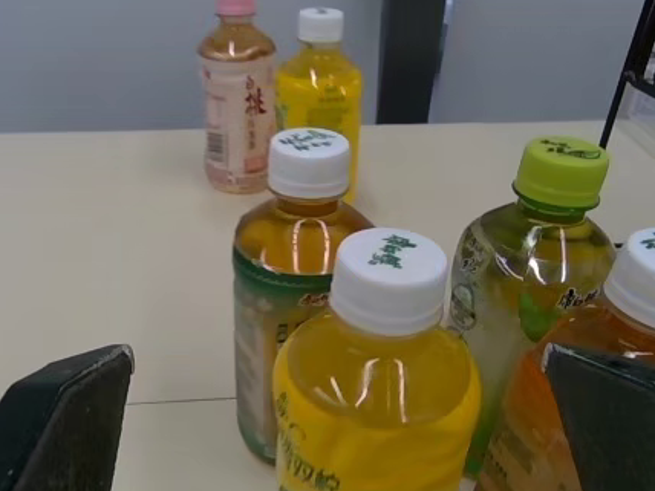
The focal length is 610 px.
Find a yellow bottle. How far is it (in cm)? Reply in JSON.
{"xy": [375, 430], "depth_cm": 16.2}
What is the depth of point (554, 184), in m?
0.210
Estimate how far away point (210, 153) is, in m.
0.497
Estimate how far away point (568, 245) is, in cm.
21.8
